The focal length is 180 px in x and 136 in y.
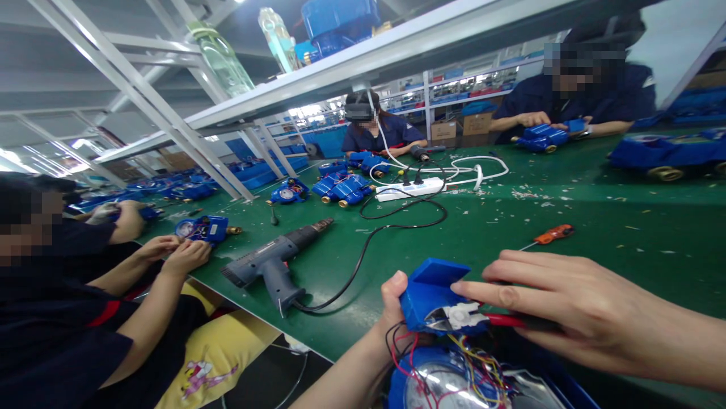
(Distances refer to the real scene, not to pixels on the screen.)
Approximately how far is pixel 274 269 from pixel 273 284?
4.2 centimetres

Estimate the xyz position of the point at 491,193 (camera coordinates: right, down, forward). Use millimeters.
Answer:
(374, -53, 541)

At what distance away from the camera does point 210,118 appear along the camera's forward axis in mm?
624

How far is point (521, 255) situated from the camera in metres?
0.15

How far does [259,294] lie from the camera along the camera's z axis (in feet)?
1.24

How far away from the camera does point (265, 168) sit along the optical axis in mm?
1409

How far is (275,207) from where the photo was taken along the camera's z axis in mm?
790

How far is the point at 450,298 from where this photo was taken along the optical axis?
16.4cm

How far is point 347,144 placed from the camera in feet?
4.29

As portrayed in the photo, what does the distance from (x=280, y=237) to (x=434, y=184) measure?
1.703 feet

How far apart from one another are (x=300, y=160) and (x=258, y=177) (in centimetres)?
36.6

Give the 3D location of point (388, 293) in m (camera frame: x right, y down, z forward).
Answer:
(0.020, 0.106, 0.166)

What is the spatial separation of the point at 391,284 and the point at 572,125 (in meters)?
1.06

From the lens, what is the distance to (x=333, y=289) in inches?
13.49

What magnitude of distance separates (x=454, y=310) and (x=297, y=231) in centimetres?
41.2

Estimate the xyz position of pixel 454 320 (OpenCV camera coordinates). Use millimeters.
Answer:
(65, 112, 133)

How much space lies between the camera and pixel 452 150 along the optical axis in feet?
3.29

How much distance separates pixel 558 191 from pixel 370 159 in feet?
2.22
